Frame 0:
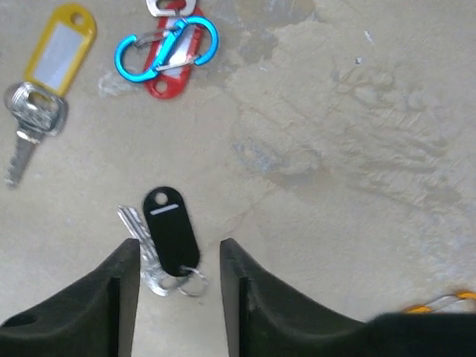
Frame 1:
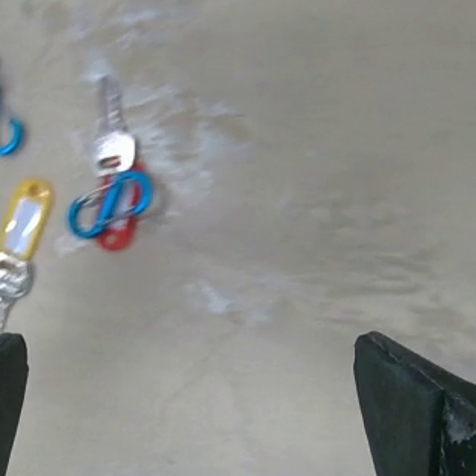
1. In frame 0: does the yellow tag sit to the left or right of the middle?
left
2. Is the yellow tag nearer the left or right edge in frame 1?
left
